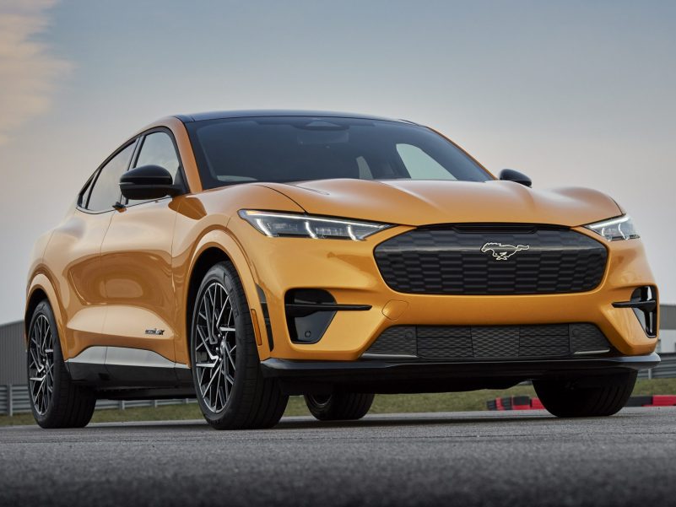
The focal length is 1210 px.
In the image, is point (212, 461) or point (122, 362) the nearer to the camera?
point (212, 461)

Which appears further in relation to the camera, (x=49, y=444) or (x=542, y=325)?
(x=542, y=325)

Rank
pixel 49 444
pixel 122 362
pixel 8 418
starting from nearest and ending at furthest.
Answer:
pixel 49 444 → pixel 122 362 → pixel 8 418

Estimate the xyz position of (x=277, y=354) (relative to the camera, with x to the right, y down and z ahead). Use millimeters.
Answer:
(-294, 490, 5846)

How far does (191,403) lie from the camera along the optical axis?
38.9m

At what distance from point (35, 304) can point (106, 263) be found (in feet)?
5.76

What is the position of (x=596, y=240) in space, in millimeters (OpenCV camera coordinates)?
(1342, -66, 6272)

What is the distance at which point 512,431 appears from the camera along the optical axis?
498 centimetres

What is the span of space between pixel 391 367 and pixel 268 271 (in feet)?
2.48

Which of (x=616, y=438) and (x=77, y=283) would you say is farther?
(x=77, y=283)

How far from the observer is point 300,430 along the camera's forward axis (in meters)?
5.90

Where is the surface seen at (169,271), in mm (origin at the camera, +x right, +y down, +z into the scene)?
(-952, 100, 6827)

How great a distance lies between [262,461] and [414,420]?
15.1ft

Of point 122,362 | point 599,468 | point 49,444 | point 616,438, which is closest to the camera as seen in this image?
point 599,468

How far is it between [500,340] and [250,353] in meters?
1.24

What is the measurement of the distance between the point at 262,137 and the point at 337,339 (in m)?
1.98

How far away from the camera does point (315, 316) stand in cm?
585

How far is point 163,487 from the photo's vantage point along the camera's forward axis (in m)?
2.73

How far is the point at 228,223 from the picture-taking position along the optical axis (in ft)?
20.3

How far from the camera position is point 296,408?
3116 cm

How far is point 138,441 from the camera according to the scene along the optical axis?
5084mm

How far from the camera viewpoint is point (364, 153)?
765cm

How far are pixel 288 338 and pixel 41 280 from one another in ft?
11.8
